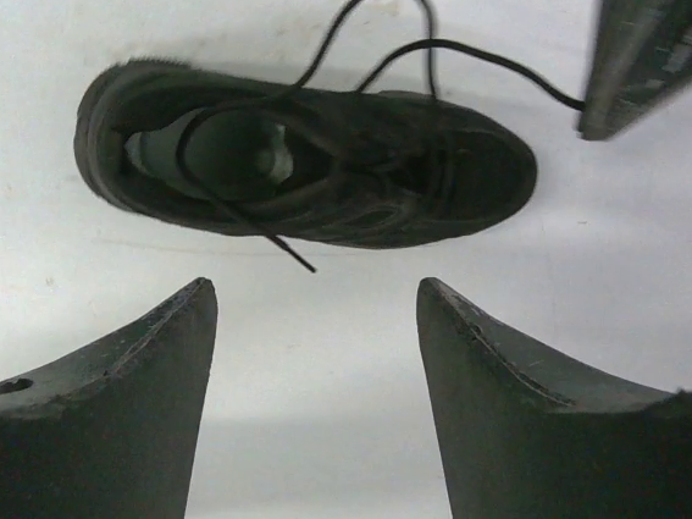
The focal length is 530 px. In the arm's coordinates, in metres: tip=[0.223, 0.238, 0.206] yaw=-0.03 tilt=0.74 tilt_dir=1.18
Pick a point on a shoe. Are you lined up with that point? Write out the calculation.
Shoe: at (386, 170)
Where the gripper would land if lowered straight down: (244, 219)
Offset right in the image ≈ 0.067 m
Offset up in the image ≈ 0.023 m
Image right, in the arm's axes = (cos(yaw), sin(yaw)) = (cos(-0.03), sin(-0.03)) = (1.000, -0.030)
Image up, in the arm's axes = (-sin(yaw), cos(yaw)) = (0.030, 1.000)
Move = offset right * image right + offset up * image up = 0.067 * (1.000, -0.030) + 0.023 * (0.030, 1.000) = (0.068, 0.021) m
Target = tip + move = (0.223, 0.238) + (0.068, 0.021) = (0.291, 0.259) m
Distance to move = sqrt(0.068^2 + 0.021^2) = 0.071 m
Lined up (within 0.02 m)? 0.071 >= 0.02, so no
